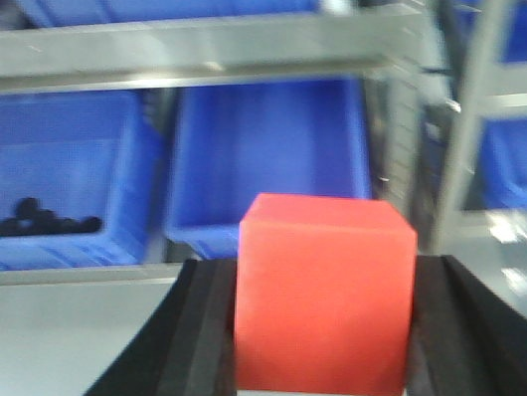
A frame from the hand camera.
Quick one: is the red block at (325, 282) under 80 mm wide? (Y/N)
Y
